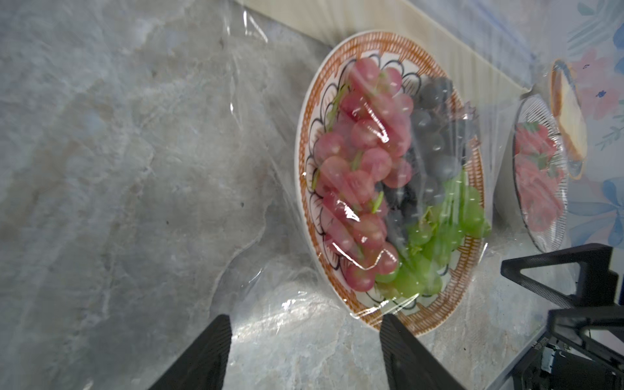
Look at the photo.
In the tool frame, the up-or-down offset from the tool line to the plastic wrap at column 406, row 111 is seven centimetres up.
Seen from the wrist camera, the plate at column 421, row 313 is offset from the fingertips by eight centimetres to the right.
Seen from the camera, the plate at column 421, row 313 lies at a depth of sixteen centimetres.
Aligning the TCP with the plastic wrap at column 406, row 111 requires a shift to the right.
